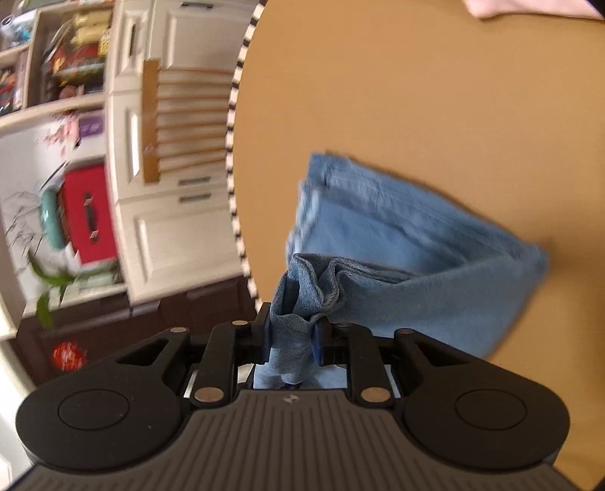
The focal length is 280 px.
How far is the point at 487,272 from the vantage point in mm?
159

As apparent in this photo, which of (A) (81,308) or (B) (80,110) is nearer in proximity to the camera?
(B) (80,110)

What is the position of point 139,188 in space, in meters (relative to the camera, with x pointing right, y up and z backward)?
(-0.590, 0.234, -0.949)

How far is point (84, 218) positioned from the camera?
87.4 cm

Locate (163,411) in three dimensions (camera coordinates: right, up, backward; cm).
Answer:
(-2.8, -3.5, -4.9)

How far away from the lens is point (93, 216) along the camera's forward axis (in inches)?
35.25

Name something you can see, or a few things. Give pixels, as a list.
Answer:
- pink cloth [529, 7]

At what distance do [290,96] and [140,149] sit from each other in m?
0.731

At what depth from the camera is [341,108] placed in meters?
0.289

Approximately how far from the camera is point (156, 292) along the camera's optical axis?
111.2cm

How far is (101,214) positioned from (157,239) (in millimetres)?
263

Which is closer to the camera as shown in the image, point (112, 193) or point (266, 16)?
point (266, 16)

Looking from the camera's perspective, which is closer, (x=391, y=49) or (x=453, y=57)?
(x=453, y=57)

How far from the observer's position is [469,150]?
0.609ft

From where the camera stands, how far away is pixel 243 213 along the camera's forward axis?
0.537 m

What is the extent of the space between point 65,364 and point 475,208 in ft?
7.068

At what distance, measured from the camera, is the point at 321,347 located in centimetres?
9.2

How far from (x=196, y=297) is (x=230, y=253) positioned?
26.07 inches
